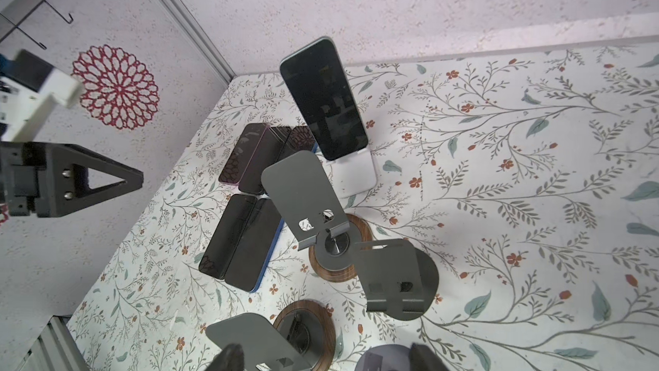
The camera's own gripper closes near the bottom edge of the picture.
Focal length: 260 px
am i left of the white stand at (x=351, y=172)
Write 1 for yes and 0 for no.
1

Would a 50 centimetres advance of the TCP along its approach vector fall short of the dark phone at (x=227, y=233)? Write 1 for yes and 0 for no.
0

How far ahead, along the approach direction, is the white stand at (x=351, y=172) from the gripper fingers?
32.3 centimetres.

By how much, and which way, is the dark phone at (x=227, y=233) off to the side of the gripper?
Left by 17.3 centimetres.

